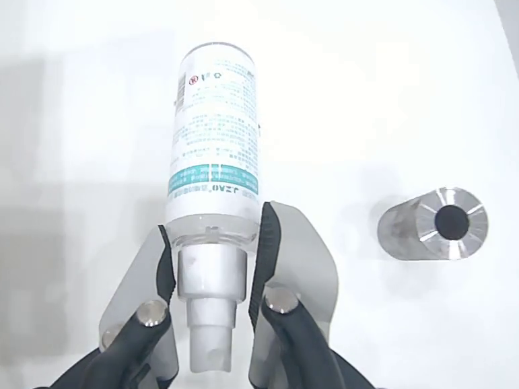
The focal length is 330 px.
Length of the grey metal cylinder at (443, 223)?
(A) 2.4 inches
(B) 1.5 inches
(A)

How wide does the grey metal cylinder at (443, 223) measure?
(A) 0.5 inches
(B) 1.4 inches
(C) 0.9 inches
(B)

From this vantage point, how far off is the grey metal cylinder at (443, 223)?
(A) 13.7 inches
(B) 6.7 inches
(B)

